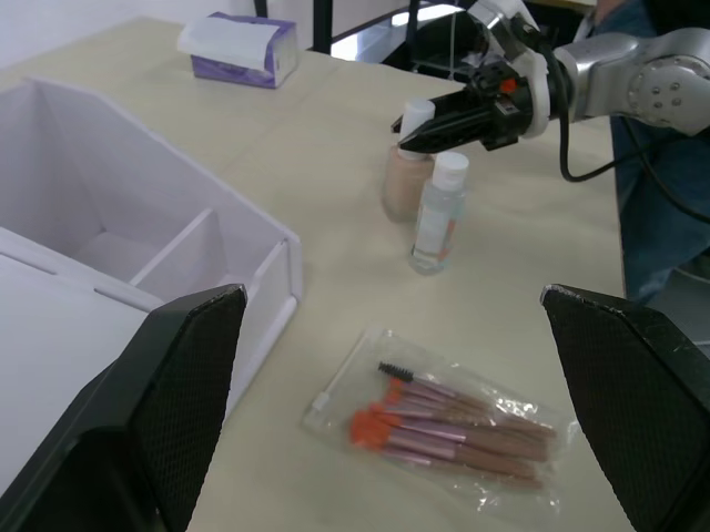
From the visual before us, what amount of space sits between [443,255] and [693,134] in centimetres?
22.3

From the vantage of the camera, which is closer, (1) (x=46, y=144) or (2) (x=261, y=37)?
(1) (x=46, y=144)

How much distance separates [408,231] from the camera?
0.408 metres

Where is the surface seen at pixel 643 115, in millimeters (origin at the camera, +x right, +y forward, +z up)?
(240, 353, 121)

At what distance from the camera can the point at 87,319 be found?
0.168m

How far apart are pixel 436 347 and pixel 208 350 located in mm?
260

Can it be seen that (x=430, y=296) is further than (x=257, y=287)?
Yes

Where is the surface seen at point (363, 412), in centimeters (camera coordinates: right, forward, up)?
(0.7, 27.3, -9.4)

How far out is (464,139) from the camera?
0.357 m

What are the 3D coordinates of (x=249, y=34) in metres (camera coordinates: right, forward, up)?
(-0.136, 0.569, 0.300)

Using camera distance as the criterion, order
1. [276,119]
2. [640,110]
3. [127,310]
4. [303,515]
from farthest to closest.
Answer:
[276,119] → [640,110] → [303,515] → [127,310]

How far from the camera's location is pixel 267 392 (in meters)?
0.287

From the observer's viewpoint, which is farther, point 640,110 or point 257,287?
point 640,110

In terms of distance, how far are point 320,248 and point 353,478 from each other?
0.195 meters

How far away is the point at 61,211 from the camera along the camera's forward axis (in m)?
0.307

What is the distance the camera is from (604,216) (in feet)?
1.441

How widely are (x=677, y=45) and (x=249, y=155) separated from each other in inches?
15.70

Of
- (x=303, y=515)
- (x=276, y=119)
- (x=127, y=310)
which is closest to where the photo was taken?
(x=127, y=310)

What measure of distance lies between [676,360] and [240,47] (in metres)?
0.603

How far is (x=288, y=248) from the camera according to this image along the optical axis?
283mm

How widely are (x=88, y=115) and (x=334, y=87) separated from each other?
0.413 m

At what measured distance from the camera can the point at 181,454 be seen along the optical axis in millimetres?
67

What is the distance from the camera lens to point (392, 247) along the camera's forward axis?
392 millimetres
